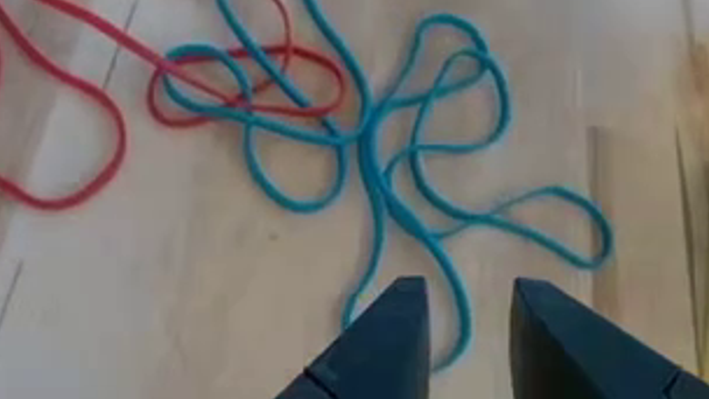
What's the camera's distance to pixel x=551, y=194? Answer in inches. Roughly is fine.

10 inches.

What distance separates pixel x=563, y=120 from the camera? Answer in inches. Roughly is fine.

11 inches.

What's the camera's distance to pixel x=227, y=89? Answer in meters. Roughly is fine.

0.24 meters.

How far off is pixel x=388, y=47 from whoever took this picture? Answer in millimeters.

264 millimeters.

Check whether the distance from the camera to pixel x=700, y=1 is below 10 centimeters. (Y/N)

N.

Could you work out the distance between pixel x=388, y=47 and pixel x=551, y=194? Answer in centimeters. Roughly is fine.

8 centimeters.

